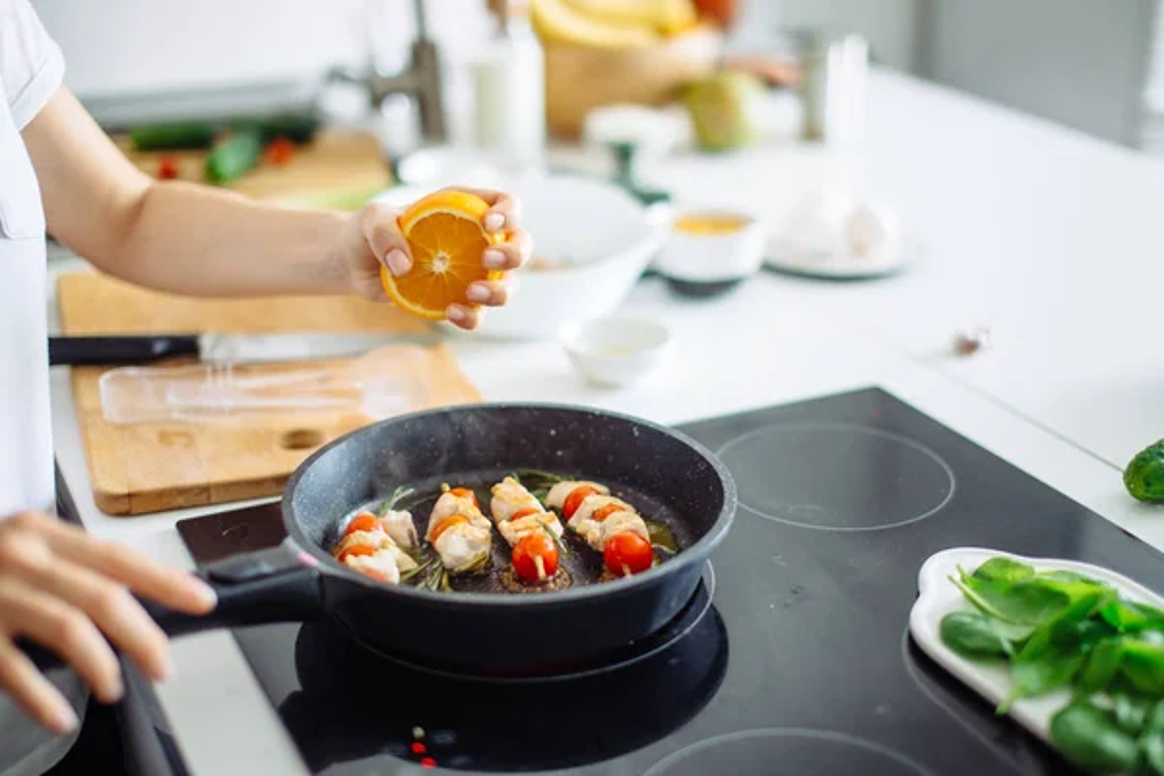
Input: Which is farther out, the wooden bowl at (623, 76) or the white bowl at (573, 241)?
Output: the wooden bowl
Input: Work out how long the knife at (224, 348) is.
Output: 0.30 m
